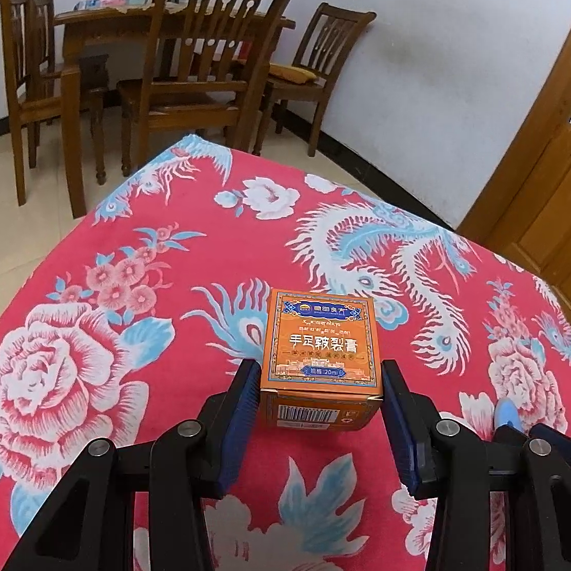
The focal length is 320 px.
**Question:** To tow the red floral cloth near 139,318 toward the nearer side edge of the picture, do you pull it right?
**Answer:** no

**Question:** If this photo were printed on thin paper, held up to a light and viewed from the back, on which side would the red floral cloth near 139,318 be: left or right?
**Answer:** right

